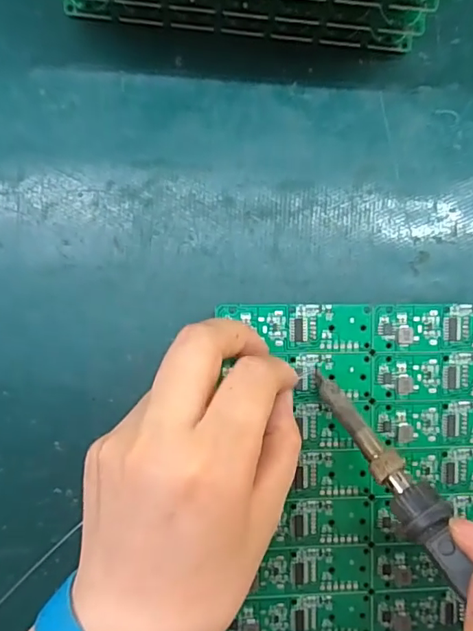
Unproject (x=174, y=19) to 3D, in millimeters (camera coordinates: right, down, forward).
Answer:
(-26, -125, 235)

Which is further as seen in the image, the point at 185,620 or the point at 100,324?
the point at 100,324

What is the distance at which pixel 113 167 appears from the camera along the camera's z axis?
237 mm

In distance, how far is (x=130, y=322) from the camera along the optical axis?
0.767 ft

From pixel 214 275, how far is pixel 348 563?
5.63 inches

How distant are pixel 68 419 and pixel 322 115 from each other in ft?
0.586

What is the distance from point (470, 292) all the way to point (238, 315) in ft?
0.363

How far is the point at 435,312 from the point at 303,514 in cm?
10.8

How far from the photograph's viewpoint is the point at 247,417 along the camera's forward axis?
6.35 inches

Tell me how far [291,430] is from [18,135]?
17.2 centimetres

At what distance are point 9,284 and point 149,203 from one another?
7.1cm

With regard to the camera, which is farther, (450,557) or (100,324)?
(100,324)

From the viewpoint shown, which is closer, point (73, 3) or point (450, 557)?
point (450, 557)

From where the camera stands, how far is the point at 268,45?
24.0 centimetres

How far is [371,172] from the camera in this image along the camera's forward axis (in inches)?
9.39

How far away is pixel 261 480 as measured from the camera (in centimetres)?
18.3

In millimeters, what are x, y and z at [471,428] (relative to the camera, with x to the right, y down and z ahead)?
(106, 51, 222)

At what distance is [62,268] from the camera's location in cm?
23.5

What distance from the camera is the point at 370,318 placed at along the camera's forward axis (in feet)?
0.735

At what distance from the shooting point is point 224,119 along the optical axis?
0.781 ft

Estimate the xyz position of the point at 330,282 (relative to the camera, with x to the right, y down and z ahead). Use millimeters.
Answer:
(43, -15, 236)
